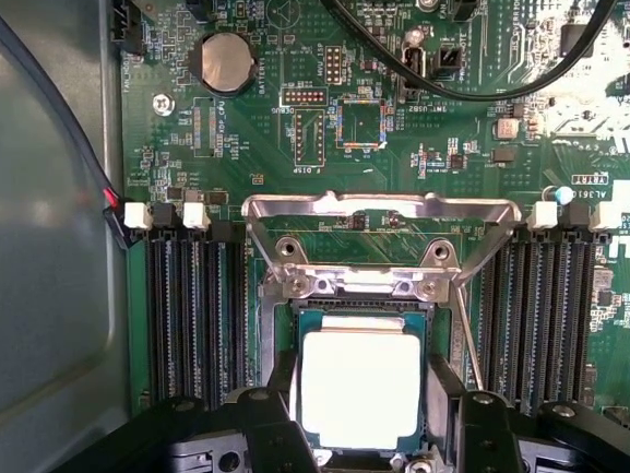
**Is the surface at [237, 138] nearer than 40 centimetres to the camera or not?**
Yes.

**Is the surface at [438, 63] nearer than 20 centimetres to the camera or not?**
Yes.

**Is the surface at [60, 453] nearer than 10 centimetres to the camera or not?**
No.

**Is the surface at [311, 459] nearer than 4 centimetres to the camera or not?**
No.

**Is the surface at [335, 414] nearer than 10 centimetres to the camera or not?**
No.

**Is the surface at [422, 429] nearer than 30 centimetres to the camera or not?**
Yes.

